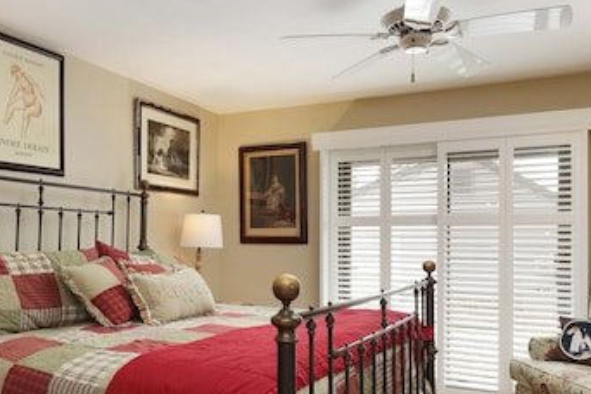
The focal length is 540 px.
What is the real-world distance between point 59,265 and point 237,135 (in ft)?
8.34

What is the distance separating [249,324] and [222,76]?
6.81 ft

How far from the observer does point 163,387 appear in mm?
1509

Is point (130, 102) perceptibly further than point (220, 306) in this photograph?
Yes

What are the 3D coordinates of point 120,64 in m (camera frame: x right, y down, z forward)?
(-1.20, -0.89, 3.73)

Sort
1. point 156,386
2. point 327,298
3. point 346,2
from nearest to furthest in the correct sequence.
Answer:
1. point 156,386
2. point 346,2
3. point 327,298

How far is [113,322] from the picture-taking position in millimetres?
2512

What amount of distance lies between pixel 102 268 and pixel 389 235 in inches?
93.7

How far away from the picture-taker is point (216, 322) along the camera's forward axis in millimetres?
2643

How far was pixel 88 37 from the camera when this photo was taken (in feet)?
10.6

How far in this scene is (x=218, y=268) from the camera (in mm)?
4884

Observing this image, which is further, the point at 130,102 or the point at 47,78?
the point at 130,102

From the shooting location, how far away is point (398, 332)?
245 centimetres

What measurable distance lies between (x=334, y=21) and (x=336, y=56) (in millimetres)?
531

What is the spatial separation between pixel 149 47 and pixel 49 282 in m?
1.63

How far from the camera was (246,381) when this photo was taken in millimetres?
1472

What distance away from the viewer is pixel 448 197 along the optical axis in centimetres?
415

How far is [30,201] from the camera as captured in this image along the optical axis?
125 inches

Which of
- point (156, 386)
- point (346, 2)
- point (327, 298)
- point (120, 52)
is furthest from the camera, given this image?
point (327, 298)

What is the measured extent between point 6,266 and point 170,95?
2325 millimetres

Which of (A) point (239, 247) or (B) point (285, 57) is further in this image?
(A) point (239, 247)

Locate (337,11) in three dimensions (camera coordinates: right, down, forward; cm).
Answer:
(21, -95, 293)

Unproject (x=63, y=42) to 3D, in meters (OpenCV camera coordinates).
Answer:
(-1.41, -0.92, 3.31)
